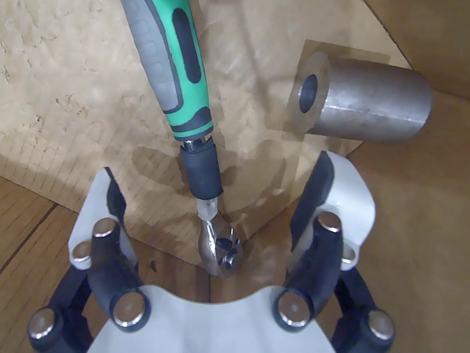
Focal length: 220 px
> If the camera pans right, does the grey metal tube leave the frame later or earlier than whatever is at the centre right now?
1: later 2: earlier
1
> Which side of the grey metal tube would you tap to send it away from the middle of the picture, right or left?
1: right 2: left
2
